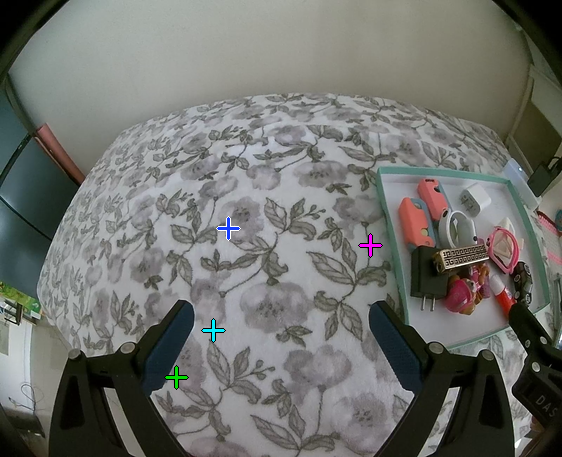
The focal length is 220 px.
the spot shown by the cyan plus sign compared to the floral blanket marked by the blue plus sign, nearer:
The spot shown by the cyan plus sign.
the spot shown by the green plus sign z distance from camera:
19.9 cm.
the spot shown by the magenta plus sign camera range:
23.9 cm.
